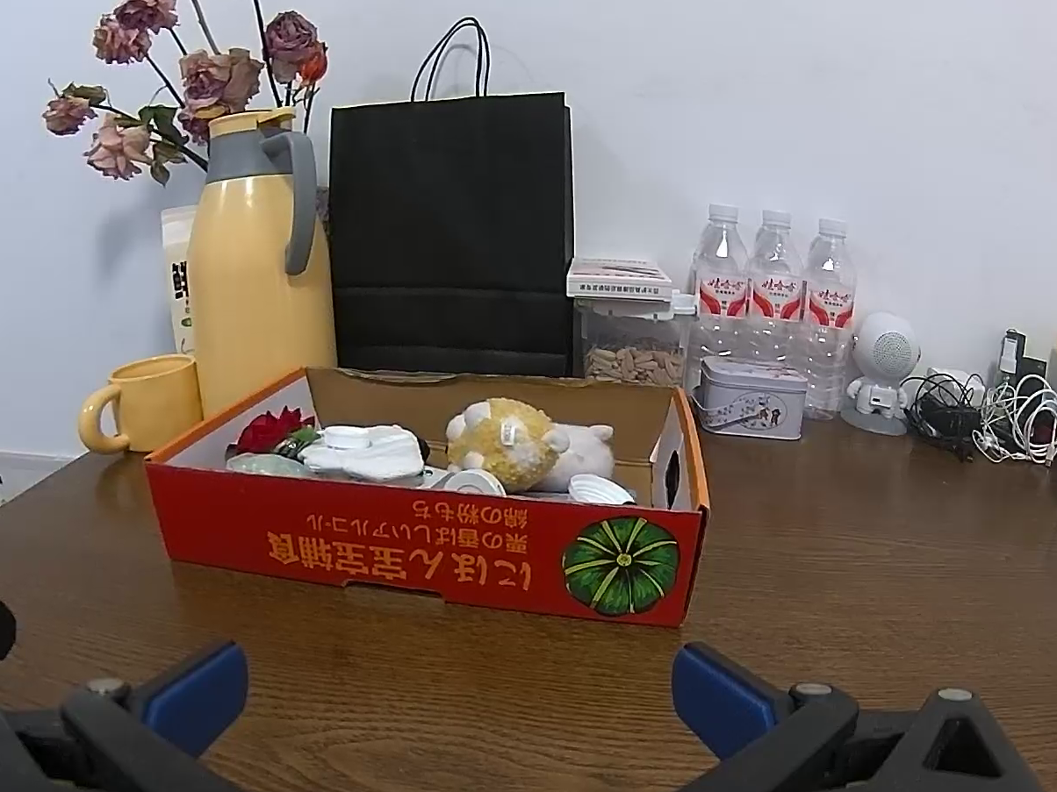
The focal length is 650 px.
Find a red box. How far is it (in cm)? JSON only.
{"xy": [531, 554], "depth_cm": 33.1}
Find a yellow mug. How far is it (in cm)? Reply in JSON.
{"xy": [155, 400], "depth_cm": 57.6}
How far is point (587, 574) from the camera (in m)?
0.329
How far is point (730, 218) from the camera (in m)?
0.614
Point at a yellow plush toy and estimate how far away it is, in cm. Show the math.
Position in the image: (506, 439)
Edges: (492, 474), (521, 402)
Size in pixels = sqrt((521 - 492)^2 + (474 - 402)^2) = 78 px
Physical size: about 4.7 cm
Distance = focal length * physical size / size in pixels = 650 * 4.7 / 78 = 39.2 cm
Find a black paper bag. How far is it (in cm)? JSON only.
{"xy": [449, 197], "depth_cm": 61.2}
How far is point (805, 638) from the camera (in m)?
0.318
